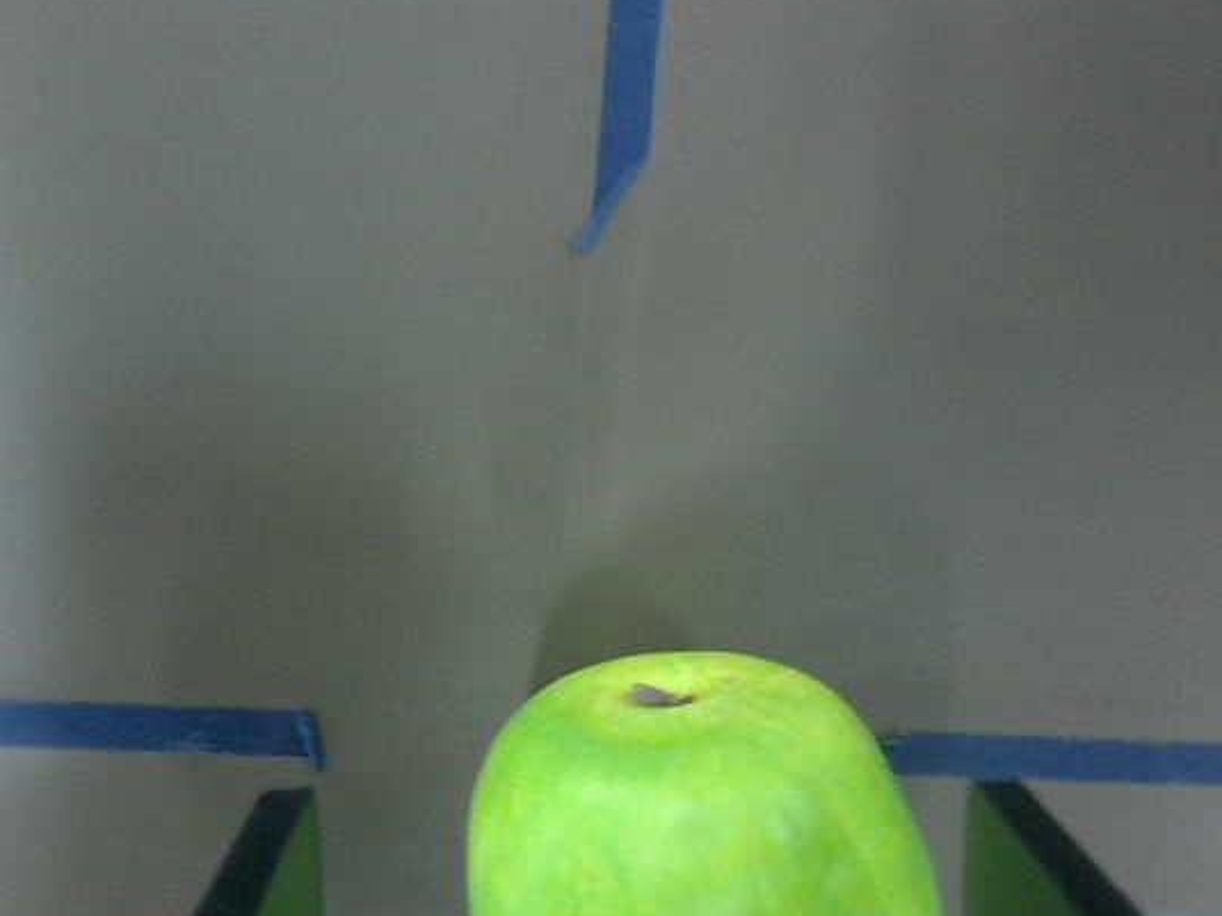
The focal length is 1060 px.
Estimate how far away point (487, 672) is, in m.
0.22
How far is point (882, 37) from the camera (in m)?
0.20
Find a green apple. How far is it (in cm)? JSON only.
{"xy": [690, 812], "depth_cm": 16.2}
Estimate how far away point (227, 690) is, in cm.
21.4
